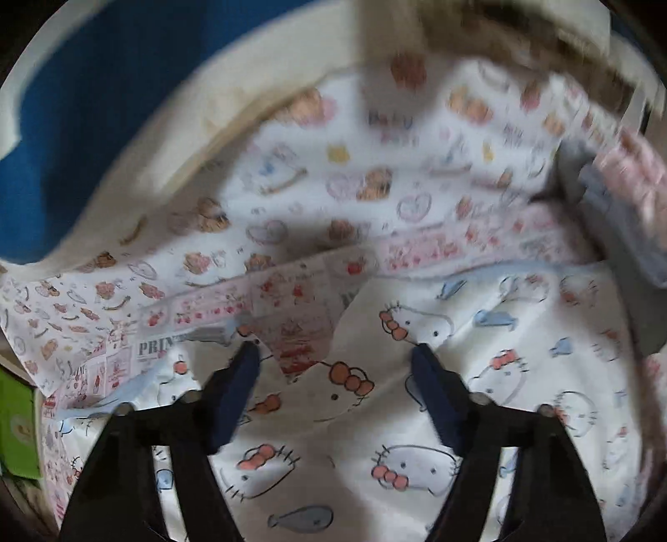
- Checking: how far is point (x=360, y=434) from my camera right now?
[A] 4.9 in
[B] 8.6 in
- A
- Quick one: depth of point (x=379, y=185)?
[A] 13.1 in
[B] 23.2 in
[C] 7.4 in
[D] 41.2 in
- C
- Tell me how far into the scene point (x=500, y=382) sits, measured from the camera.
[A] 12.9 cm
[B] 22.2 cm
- A
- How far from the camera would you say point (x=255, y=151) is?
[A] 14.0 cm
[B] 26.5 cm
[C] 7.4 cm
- A
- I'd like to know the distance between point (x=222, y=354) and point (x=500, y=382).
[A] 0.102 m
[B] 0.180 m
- B
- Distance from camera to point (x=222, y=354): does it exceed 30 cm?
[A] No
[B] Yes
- A
